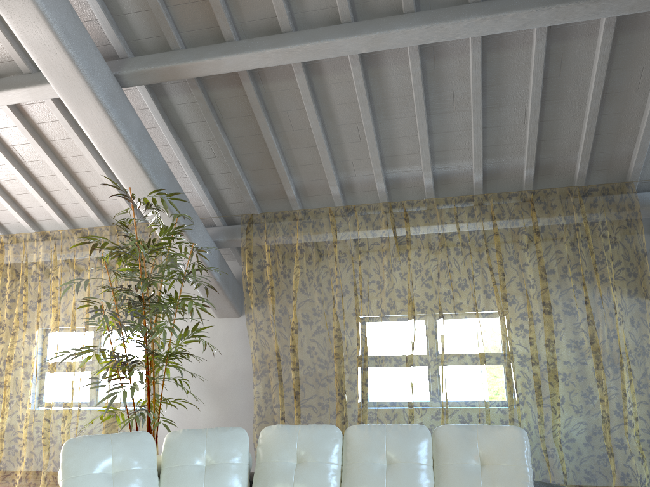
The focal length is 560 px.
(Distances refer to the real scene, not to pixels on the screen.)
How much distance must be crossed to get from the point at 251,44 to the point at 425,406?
8.07 m

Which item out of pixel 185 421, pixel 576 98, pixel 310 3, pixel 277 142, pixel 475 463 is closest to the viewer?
pixel 475 463

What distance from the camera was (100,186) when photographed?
5542mm

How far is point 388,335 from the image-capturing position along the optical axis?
10.9 metres

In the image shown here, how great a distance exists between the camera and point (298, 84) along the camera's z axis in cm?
432

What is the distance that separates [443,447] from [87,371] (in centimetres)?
1221

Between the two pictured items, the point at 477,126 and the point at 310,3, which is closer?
the point at 310,3

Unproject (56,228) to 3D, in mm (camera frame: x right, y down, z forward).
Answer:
(-2934, -163, 6159)

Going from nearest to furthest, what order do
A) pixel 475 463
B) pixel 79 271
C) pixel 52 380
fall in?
pixel 475 463, pixel 79 271, pixel 52 380

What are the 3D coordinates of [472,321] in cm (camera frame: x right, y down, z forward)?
(273, 144, 1043)

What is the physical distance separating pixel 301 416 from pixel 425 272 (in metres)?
3.70

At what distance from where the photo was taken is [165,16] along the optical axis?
3947 mm

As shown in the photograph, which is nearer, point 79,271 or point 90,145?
point 90,145

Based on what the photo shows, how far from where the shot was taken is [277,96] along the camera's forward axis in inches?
177

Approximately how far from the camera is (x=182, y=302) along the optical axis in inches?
155

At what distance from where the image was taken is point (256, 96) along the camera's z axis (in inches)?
175

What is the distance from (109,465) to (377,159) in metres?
3.12

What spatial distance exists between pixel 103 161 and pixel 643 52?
452 cm

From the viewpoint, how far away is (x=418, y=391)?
974 centimetres

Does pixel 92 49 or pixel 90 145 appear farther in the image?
pixel 90 145

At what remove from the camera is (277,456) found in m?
3.04

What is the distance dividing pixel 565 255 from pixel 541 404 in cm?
429

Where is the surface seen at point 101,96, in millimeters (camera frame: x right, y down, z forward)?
(-1564, -1030, 3945)
